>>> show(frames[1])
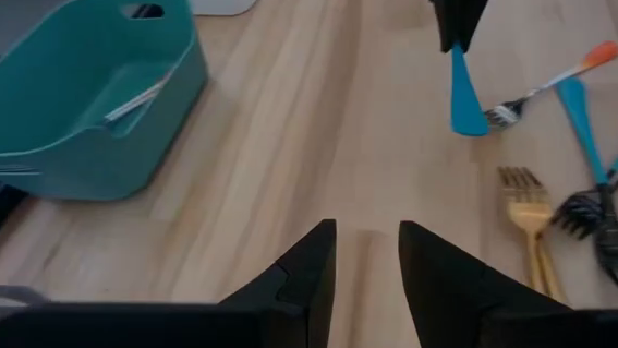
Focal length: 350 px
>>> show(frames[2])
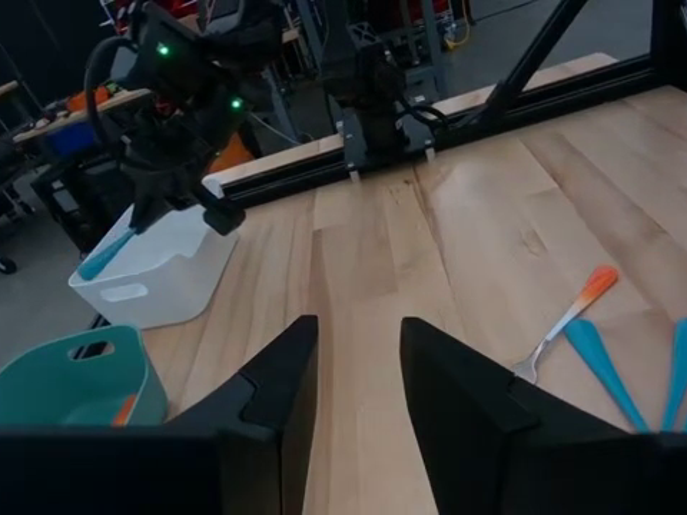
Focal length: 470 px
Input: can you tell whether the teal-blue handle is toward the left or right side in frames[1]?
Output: right
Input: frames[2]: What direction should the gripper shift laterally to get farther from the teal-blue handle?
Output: left
